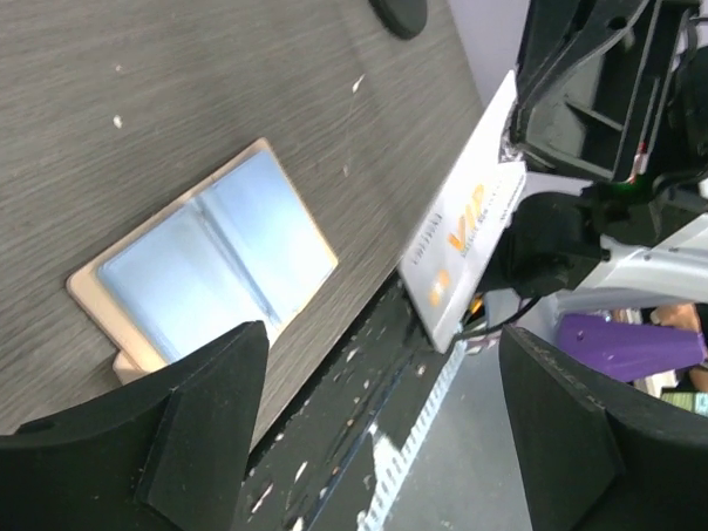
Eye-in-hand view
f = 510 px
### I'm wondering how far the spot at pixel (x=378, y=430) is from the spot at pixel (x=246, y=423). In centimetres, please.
27.9 centimeters

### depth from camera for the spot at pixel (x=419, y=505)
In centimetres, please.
42.1 centimeters

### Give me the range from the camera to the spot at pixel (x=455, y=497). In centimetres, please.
47.2 centimeters

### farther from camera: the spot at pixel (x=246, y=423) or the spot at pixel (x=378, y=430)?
The spot at pixel (x=378, y=430)

